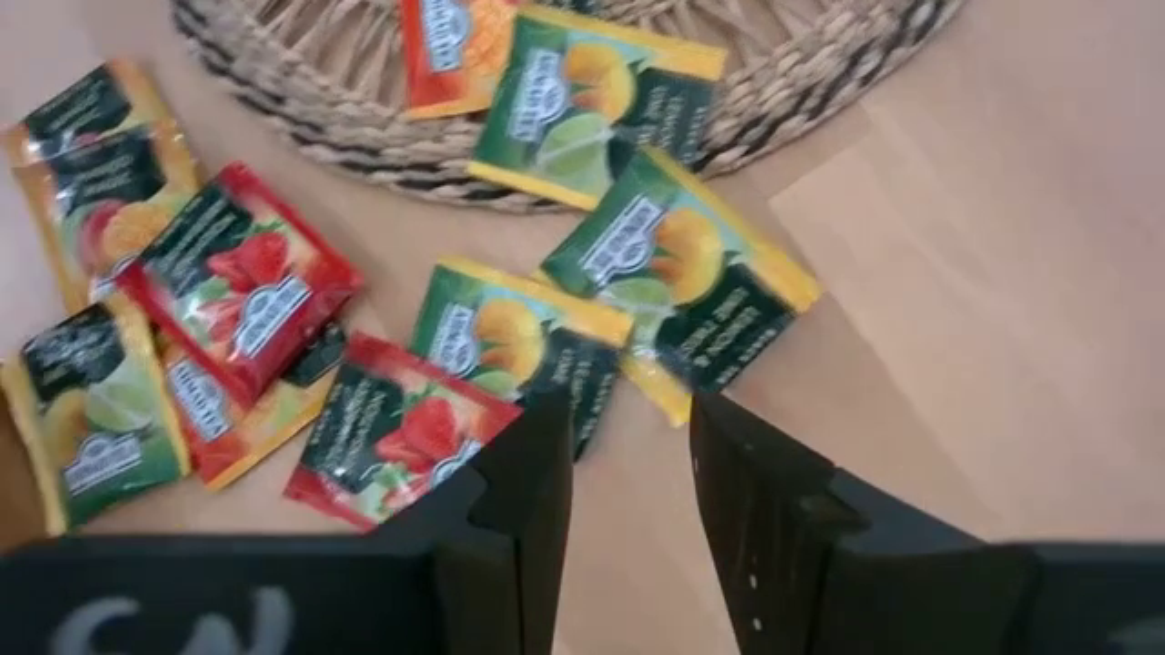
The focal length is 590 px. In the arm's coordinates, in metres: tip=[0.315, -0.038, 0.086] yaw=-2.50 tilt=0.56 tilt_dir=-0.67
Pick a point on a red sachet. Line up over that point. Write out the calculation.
Red sachet: at (237, 281)
Spot straight below the gripper: (655, 429)
Error right in the image: about -0.151 m
Error up in the image: about 0.053 m
Image right, in the arm's axes = (cos(yaw), sin(yaw)) = (cos(-2.50), sin(-2.50)) = (-0.801, -0.598)
Image up, in the arm's axes = (-sin(yaw), cos(yaw)) = (0.598, -0.801)
Move = error right * image right + error up * image up = -0.151 * (-0.801, -0.598) + 0.053 * (0.598, -0.801) = (0.153, 0.048) m
Goal = tip + move = (0.315, -0.038) + (0.153, 0.048) = (0.468, 0.010) m
Distance to move = sqrt(0.153^2 + 0.048^2) = 0.160 m
Lined up to begin with (within 0.02 m)? 0.160 >= 0.02, so no
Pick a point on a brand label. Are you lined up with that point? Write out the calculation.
Brand label: at (539, 100)
Spot straight below the gripper: (655, 429)
Error right in the image: about -0.039 m
Error up in the image: about 0.118 m
Image right, in the arm's axes = (cos(yaw), sin(yaw)) = (cos(-2.50), sin(-2.50)) = (-0.801, -0.598)
Image up, in the arm's axes = (-sin(yaw), cos(yaw)) = (0.598, -0.801)
Move = error right * image right + error up * image up = -0.039 * (-0.801, -0.598) + 0.118 * (0.598, -0.801) = (0.102, -0.071) m
Goal = tip + move = (0.315, -0.038) + (0.102, -0.071) = (0.417, -0.109) m
Distance to move = sqrt(0.102^2 + (-0.071)^2) = 0.124 m
Lined up (within 0.02 m)? 0.124 >= 0.02, so no
